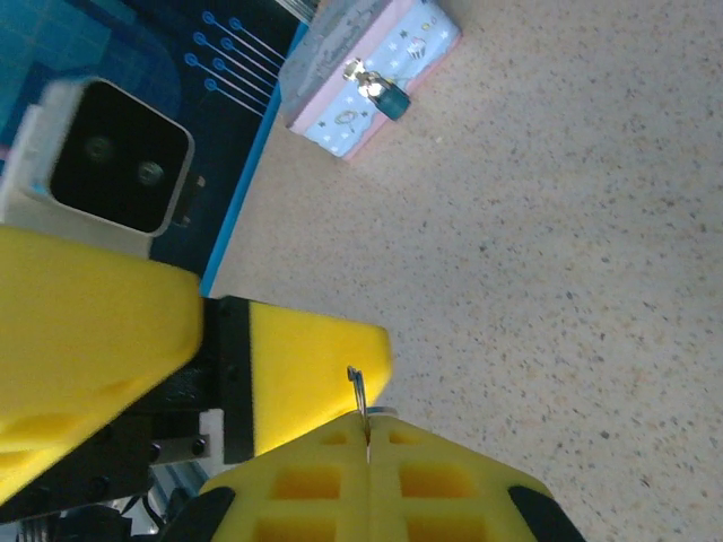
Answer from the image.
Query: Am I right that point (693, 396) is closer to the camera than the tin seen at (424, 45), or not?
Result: yes
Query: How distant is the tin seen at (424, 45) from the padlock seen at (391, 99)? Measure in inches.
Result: 2.1 in
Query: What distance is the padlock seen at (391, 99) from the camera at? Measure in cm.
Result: 41.6 cm
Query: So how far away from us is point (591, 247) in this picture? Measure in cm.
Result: 24.6 cm
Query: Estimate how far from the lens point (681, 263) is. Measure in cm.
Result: 21.1 cm
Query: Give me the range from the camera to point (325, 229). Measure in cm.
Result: 46.4 cm
